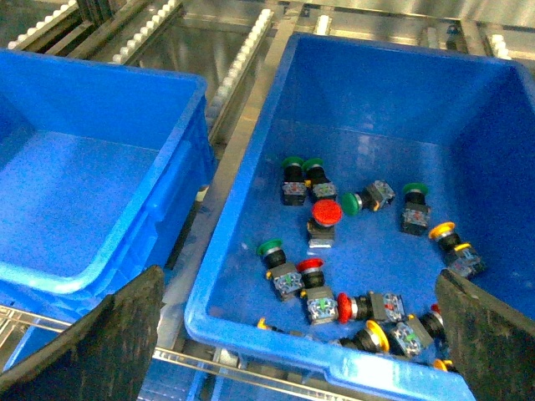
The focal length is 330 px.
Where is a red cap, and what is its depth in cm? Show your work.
Location: (326, 211)
Edges: (312, 213), (342, 213)
Apparent size = 342 - 312 = 30 px
Actual size ≈ 4.0 cm
Depth = focal length · actual size / apparent size = 330 · 4.0 / 30 = 44.0 cm
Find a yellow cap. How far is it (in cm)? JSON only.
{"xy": [442, 230], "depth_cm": 48.4}
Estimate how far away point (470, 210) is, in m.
0.53
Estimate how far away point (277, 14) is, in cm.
102.3
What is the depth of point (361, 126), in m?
0.65
